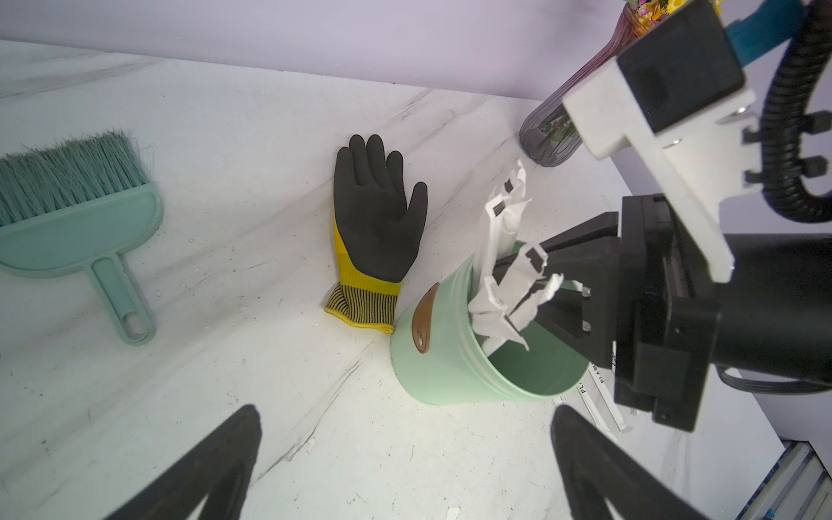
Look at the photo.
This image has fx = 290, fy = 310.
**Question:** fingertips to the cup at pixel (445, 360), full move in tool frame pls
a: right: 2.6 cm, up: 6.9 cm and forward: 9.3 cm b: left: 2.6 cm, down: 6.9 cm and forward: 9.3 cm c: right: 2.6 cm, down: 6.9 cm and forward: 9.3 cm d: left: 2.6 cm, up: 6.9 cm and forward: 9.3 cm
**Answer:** c

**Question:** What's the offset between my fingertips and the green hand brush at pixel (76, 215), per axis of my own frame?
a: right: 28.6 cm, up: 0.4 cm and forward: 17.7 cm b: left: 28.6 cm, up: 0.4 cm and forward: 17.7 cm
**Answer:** b

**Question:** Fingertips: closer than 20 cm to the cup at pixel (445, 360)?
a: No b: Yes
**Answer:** b

